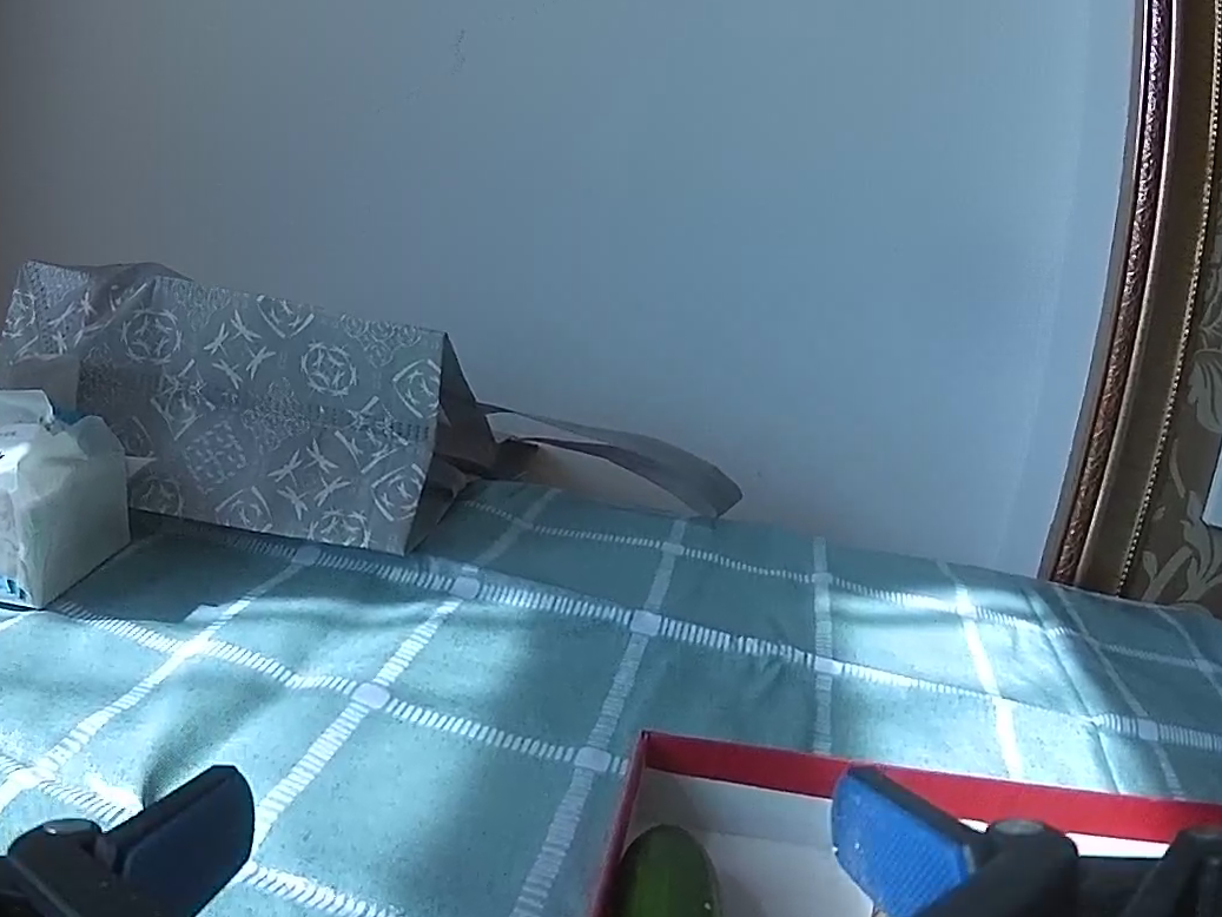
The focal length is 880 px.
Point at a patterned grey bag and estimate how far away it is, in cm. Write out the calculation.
Location: (273, 415)
Edge pixels: (341, 543), (392, 324)
Span in pixels = √((392 - 341)² + (543 - 324)²) = 225 px
Real span ≈ 11.4 cm
Distance = focal length × real span / span in pixels = 880 × 11.4 / 225 = 44.6 cm
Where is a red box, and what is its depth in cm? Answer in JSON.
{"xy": [797, 915], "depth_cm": 24.8}
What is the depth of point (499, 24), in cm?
61.9
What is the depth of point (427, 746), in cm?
32.1
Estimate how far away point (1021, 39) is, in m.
0.506
